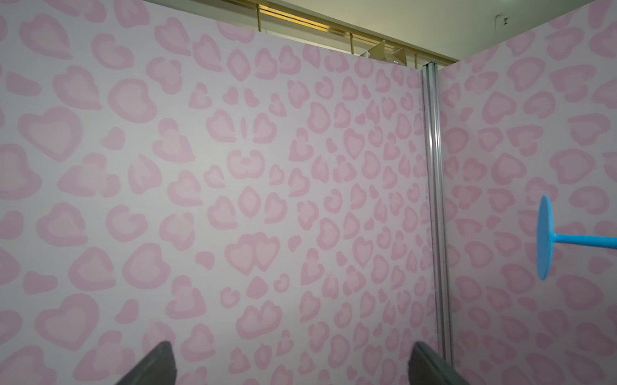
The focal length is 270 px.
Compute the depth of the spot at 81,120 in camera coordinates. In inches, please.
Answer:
approx. 15.5in
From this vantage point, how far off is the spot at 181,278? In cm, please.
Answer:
approx. 46.0cm
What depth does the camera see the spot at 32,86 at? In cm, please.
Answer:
approx. 36.3cm
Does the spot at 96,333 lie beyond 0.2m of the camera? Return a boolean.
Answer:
true
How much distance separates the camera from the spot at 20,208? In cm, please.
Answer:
approx. 34.6cm
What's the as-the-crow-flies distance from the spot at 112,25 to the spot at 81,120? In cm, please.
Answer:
approx. 15.8cm
